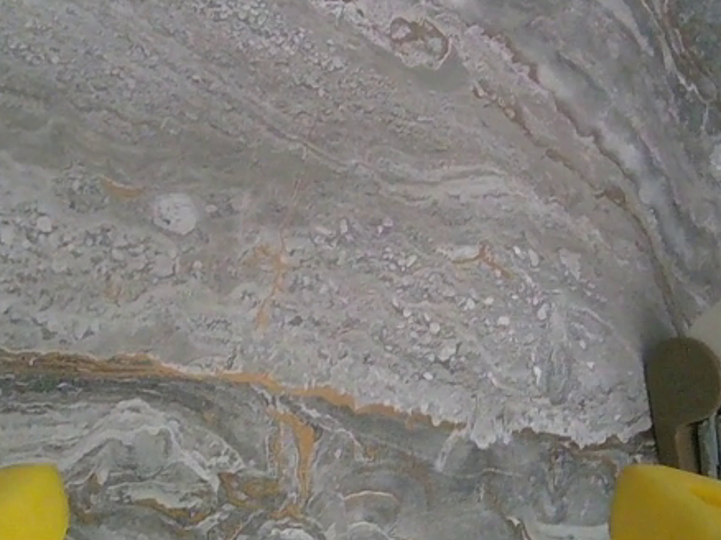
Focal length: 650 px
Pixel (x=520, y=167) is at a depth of two hundred seven millimetres.
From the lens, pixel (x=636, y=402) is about two hundred fourteen millimetres away.
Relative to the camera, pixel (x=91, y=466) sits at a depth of one hundred thirty-six millimetres.
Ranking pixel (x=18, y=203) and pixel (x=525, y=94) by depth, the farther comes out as pixel (x=525, y=94).
